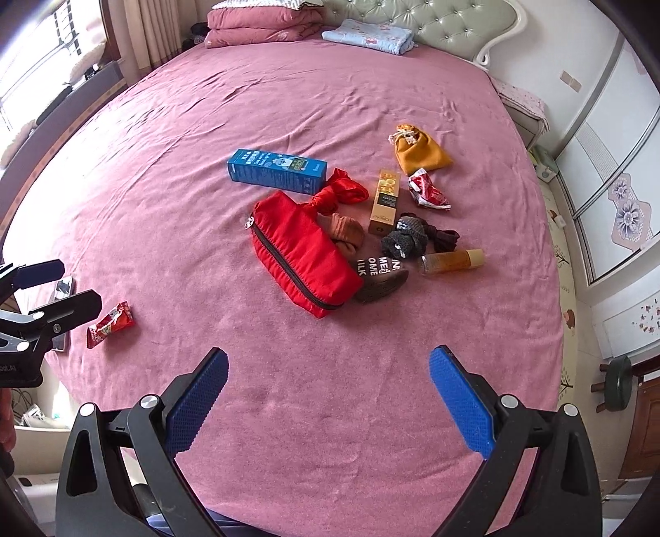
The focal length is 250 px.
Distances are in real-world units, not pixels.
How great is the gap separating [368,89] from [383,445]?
0.872 m

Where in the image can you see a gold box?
(385, 201)

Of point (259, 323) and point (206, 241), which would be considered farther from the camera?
point (206, 241)

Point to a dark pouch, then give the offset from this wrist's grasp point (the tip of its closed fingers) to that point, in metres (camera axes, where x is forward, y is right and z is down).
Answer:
[381, 277], offset (0.210, 0.071, -0.036)

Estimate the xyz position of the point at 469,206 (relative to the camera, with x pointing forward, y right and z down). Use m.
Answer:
(0.436, 0.280, -0.142)

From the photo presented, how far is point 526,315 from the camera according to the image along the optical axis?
35.1 centimetres

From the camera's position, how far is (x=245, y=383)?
0.290 meters

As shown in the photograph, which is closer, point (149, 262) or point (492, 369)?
point (492, 369)

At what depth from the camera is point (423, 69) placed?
801 millimetres

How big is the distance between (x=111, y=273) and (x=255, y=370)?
0.329 m

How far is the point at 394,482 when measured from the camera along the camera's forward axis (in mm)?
237

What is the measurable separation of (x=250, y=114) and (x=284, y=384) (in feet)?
2.027

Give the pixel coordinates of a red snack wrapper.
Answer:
[110,324]

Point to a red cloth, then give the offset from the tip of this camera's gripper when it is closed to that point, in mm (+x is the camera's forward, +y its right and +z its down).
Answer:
(344, 191), offset (265, 25, -176)

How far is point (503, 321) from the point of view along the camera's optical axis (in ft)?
1.124

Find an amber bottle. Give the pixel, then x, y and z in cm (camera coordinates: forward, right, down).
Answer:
(451,261), at (35.1, 18.6, -2.5)

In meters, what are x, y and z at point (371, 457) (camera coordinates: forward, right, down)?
(0.254, 0.053, 0.222)

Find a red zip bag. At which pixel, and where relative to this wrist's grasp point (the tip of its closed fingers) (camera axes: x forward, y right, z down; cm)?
(303, 253), offset (20.4, -3.4, -6.9)

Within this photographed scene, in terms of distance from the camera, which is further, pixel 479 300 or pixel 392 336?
pixel 479 300

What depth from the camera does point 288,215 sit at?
346mm

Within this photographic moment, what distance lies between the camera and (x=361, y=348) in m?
0.316

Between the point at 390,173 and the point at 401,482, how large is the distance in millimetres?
476

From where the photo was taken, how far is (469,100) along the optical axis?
69.2 centimetres
